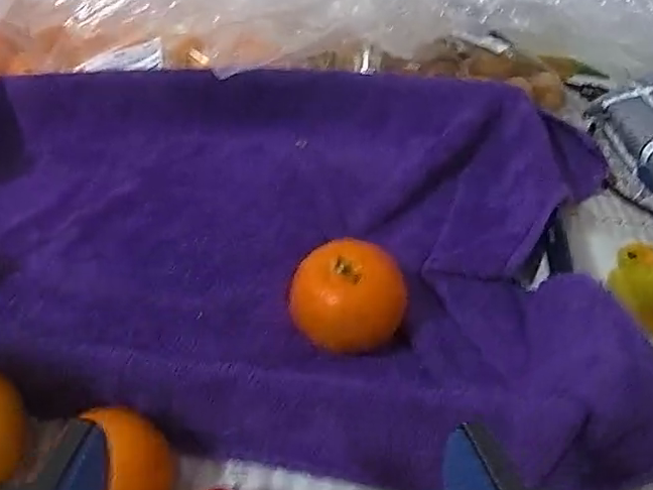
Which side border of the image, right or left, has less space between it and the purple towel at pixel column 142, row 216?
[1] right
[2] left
[2]
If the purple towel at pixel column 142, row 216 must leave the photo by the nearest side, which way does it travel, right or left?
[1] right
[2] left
[2]
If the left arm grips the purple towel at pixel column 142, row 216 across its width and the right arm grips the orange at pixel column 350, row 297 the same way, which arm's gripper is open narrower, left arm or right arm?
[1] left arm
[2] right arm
[2]
